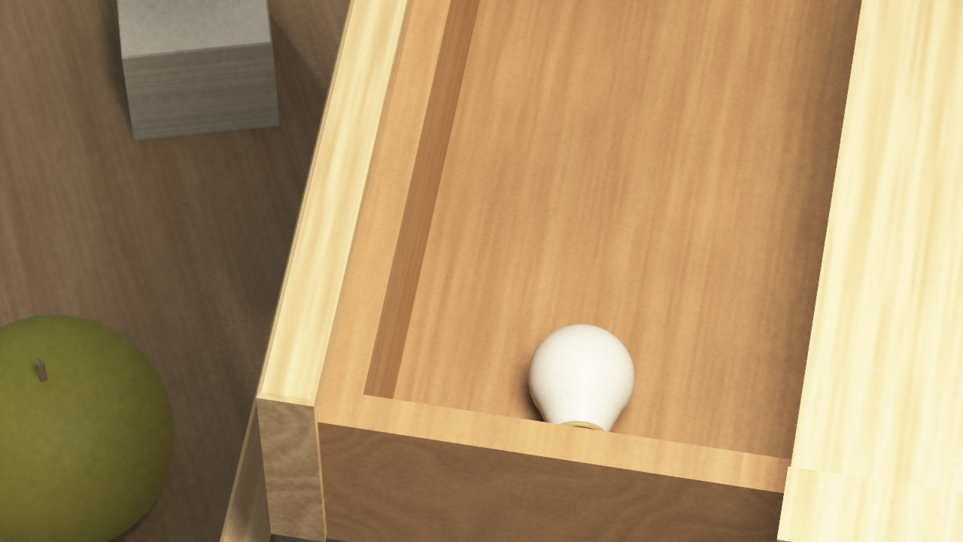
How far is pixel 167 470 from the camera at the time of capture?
1187 millimetres

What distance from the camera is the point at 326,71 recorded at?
130.5 centimetres

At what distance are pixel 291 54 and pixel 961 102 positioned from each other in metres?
0.546

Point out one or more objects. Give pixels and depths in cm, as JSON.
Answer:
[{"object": "bulb", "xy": [581, 377], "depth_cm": 82.0}]

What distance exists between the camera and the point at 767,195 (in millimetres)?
871

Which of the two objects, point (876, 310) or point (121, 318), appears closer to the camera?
point (876, 310)

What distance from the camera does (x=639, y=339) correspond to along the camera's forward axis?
85.1 centimetres

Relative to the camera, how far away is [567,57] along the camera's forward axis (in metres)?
0.891

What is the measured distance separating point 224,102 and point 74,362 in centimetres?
14.5

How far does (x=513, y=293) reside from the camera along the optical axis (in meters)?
0.857

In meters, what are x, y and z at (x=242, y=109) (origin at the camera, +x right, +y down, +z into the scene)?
(-0.081, -0.054, 1.282)

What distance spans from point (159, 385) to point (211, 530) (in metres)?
0.057

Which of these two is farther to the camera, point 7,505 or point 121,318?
point 121,318

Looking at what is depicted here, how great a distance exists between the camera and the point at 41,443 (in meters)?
1.155

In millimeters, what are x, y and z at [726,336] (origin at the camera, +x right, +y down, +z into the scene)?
(55, 15, 851)

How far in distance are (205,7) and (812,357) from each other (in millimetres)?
535

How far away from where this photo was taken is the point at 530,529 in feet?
2.651

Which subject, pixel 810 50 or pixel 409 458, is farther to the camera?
pixel 810 50
